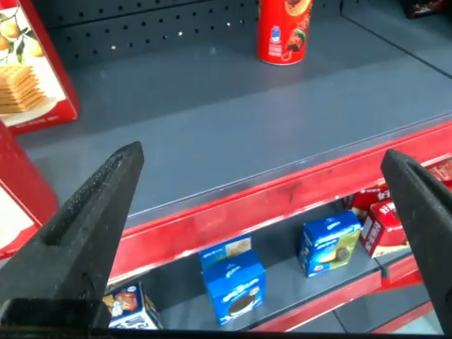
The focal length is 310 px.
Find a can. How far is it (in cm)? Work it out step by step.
Pixel: (282, 30)
Edge pixels: (258, 30), (308, 33)
Size in pixels = sqrt((308 - 258)^2 + (33 - 30)^2) = 50 px
Actual size ≈ 6.2 cm
Distance = focal length * actual size / size in pixels = 310 * 6.2 / 50 = 38.4 cm
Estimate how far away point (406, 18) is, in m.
0.503
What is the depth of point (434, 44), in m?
0.436
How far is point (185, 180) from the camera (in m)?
0.270
